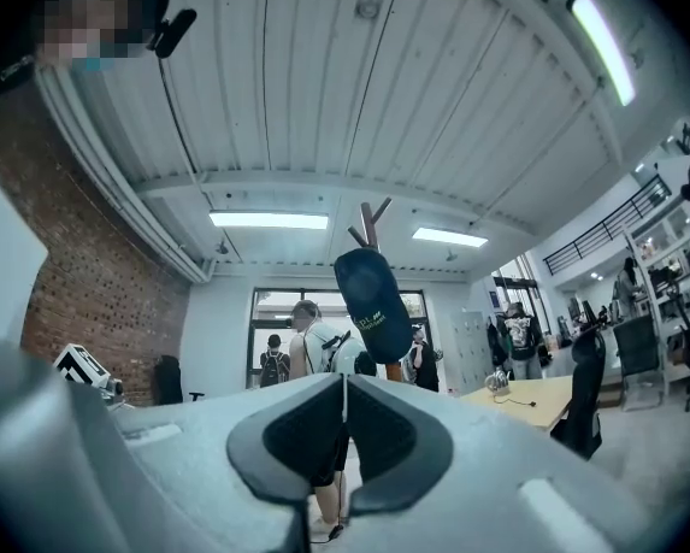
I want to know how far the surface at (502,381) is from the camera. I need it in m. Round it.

1.1 m

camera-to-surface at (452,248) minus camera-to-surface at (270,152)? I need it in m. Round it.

1.6 m

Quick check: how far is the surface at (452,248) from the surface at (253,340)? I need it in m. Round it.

3.8 m

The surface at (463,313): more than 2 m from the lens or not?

yep

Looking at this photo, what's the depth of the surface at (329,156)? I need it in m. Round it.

1.5 m

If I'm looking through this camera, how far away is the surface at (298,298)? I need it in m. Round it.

3.3 m

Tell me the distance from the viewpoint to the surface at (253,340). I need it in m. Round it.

2.8 m

